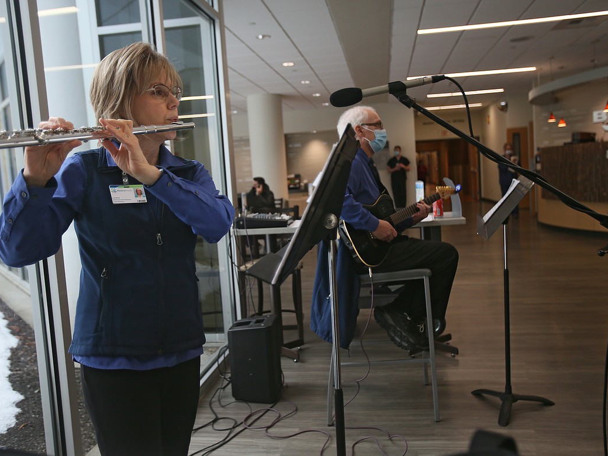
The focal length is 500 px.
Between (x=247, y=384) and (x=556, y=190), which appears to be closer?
(x=556, y=190)

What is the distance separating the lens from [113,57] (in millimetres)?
1218

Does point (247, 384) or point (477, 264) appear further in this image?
point (477, 264)

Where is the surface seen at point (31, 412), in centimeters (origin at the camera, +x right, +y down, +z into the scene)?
(-100, 68, 182)

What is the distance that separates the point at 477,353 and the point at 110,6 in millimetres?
3077

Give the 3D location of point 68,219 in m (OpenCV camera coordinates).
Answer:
(-0.55, -0.02, 1.16)

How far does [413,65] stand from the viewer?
9.08 meters

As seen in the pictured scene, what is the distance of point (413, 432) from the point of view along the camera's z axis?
7.92 feet

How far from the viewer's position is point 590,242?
779cm

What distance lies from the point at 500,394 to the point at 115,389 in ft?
6.93

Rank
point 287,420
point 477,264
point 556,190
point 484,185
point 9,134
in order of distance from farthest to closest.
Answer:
1. point 484,185
2. point 477,264
3. point 287,420
4. point 556,190
5. point 9,134

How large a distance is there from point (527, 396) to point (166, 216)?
2236 millimetres

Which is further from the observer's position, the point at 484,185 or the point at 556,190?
the point at 484,185

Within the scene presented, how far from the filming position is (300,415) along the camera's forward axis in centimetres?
266

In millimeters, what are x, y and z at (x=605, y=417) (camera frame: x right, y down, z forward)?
(1437, 903, 2381)

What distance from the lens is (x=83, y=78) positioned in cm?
225

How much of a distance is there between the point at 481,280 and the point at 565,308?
130 centimetres

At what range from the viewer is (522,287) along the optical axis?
16.7 feet

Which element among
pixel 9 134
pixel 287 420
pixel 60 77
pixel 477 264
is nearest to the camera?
pixel 9 134

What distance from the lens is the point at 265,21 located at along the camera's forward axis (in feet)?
19.1

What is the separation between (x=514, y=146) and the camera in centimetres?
1443

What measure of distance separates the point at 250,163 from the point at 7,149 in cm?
1316

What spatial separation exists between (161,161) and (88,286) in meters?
0.37
